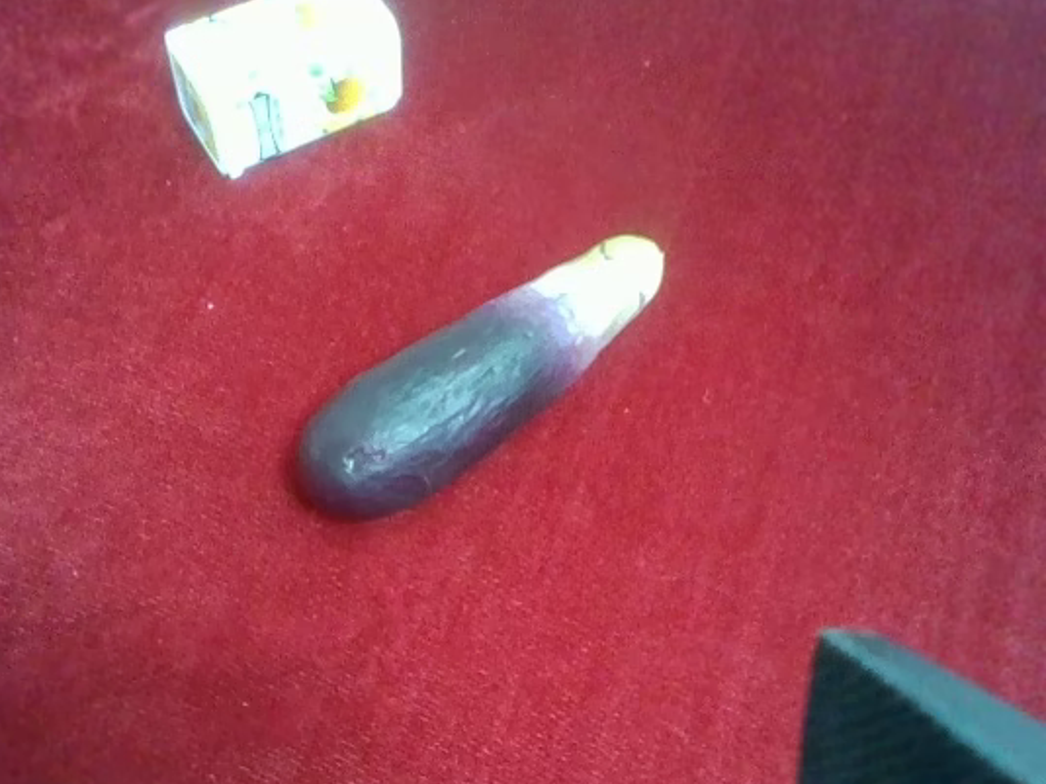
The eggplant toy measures 0.039 m across.
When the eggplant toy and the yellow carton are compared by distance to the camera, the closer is the eggplant toy.
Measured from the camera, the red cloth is 0.380 m away.
